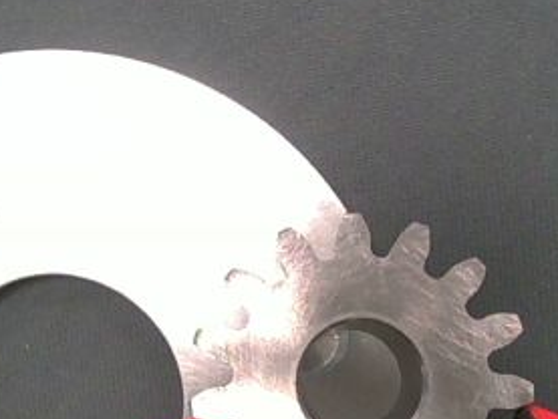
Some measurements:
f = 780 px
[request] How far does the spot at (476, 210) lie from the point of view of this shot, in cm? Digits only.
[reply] 15.4
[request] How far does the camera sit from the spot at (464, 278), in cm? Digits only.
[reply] 9.0
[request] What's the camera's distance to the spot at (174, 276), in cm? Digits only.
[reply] 15.1
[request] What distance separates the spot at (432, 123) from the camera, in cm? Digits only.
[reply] 15.4
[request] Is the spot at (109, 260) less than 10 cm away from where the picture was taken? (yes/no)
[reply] No.
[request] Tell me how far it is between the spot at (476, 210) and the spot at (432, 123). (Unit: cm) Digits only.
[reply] 1.9
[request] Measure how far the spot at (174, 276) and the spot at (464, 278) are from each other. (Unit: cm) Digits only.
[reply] 7.4
